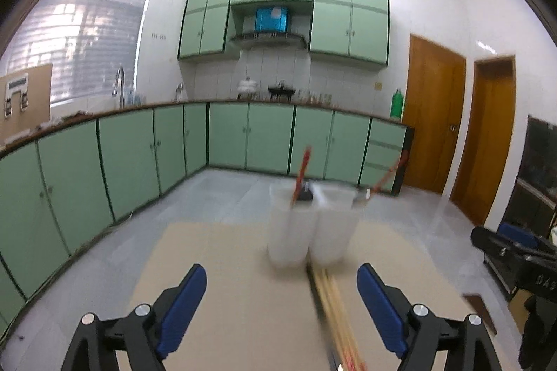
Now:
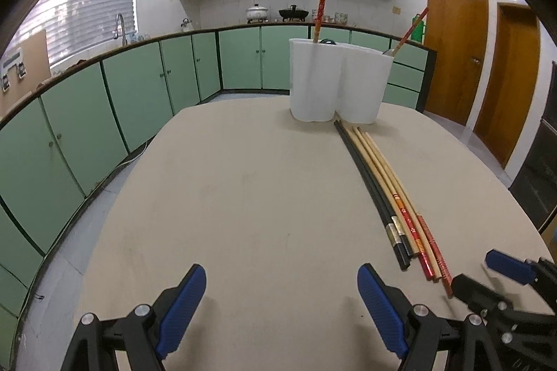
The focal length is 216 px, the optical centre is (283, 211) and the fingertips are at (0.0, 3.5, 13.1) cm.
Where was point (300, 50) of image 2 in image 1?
[279, 215]
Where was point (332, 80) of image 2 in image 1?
[306, 234]
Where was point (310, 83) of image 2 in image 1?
[286, 240]
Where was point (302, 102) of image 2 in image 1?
[279, 252]
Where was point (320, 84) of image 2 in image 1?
[295, 240]
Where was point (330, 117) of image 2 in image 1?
[303, 256]
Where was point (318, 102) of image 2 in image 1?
[293, 251]
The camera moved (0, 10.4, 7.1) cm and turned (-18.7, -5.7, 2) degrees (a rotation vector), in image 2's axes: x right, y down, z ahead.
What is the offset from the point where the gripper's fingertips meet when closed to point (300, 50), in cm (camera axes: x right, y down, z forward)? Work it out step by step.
In image 1: (279, 215)
Lens distortion: too large to triangulate
Depth ≈ 21.2 cm
Right of the camera ≈ 2.2 cm
Down from the camera ≈ -19.9 cm
Offset = (right, down, depth) - fingertips = (2.2, -19.9, 21.2) - (0.0, 3.5, 13.1) = (2.2, -23.4, 8.1) cm
Would the fingertips close on that exact spot? no
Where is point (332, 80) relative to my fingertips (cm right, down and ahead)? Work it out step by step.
In image 1: (306, 234)
Lens distortion: too large to triangulate
Depth ≈ 24.7 cm
Right of the camera ≈ 6.6 cm
Down from the camera ≈ -17.7 cm
Offset = (right, down, depth) - fingertips = (6.6, -17.7, 24.7) - (0.0, 3.5, 13.1) = (6.6, -21.2, 11.6) cm
Would the fingertips close on that exact spot? no
